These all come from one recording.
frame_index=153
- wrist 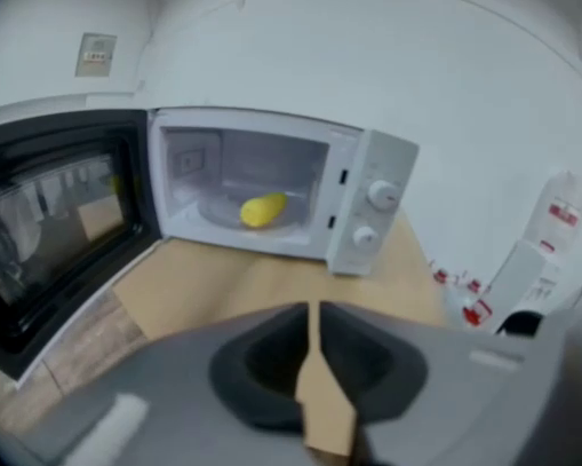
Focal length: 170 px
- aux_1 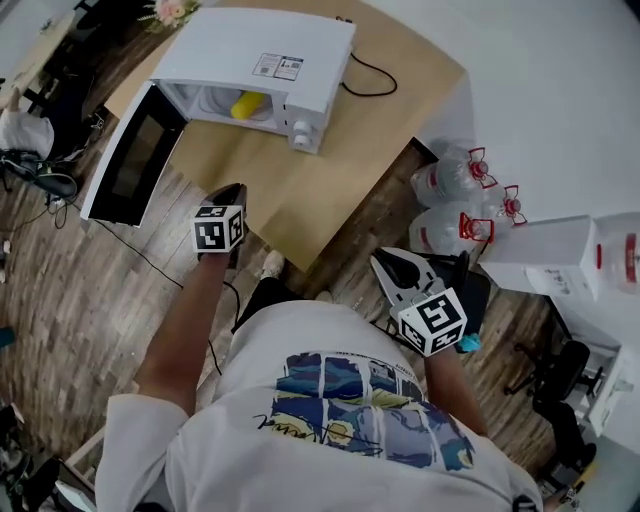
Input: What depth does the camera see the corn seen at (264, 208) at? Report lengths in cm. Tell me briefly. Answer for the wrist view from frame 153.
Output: Its depth is about 29.9 cm.
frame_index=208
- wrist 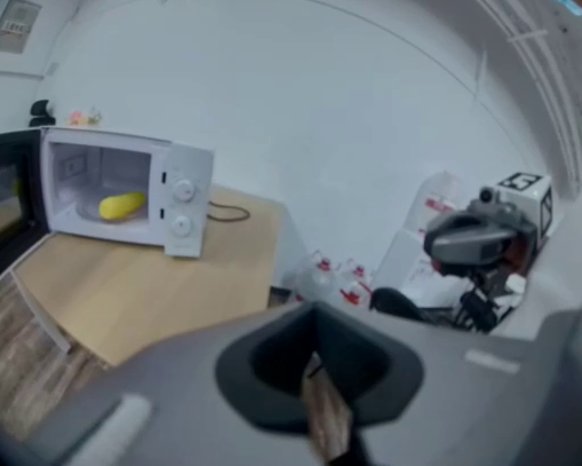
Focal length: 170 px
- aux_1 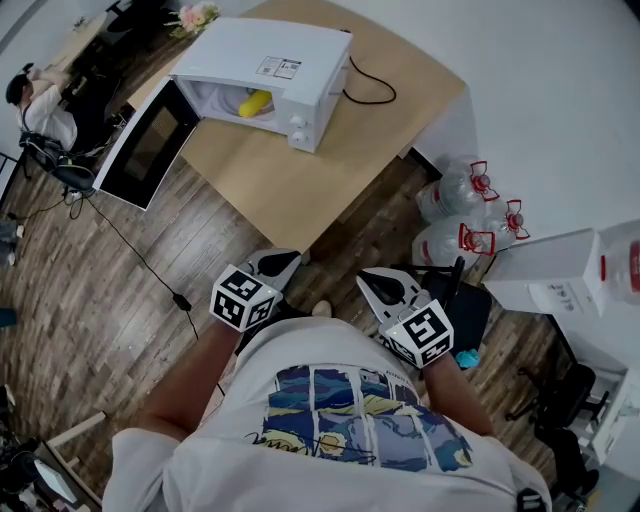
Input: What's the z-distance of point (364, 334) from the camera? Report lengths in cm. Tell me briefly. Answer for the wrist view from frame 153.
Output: Around 6.6 cm.
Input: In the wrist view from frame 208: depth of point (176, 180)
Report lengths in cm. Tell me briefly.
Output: That's 29.1 cm.
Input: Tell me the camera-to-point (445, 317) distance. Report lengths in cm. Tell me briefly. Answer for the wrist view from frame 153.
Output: 22.8 cm or so.
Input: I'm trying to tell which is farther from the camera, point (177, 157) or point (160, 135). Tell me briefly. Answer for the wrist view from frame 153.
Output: The more distant is point (177, 157).
